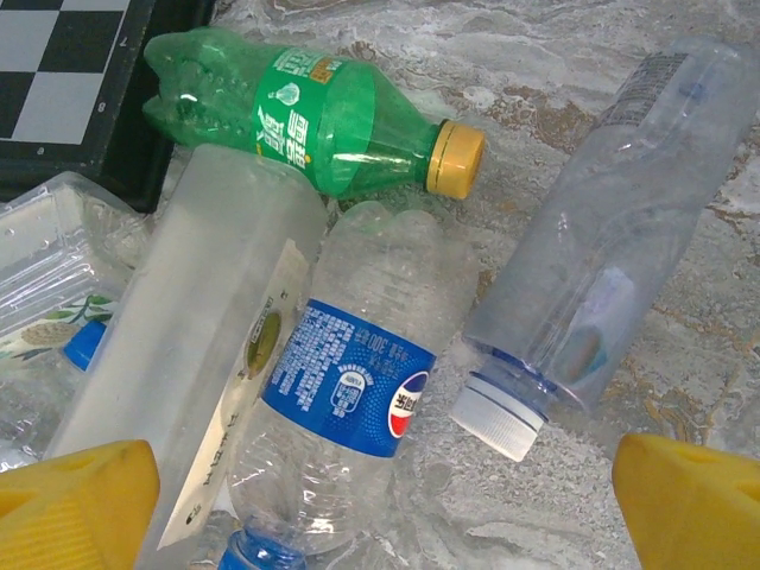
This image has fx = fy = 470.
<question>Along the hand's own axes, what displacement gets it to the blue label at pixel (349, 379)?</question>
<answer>0.5 inches left, then 0.9 inches down, then 2.3 inches forward</answer>
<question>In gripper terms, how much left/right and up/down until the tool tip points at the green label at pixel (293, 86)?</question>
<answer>1.4 inches left, then 2.6 inches up</answer>
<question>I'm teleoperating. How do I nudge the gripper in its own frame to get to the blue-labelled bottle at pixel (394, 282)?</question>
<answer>0.2 inches right, then 0.1 inches up, then 3.1 inches forward</answer>
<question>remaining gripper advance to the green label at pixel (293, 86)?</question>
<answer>Around 5.3 inches</answer>
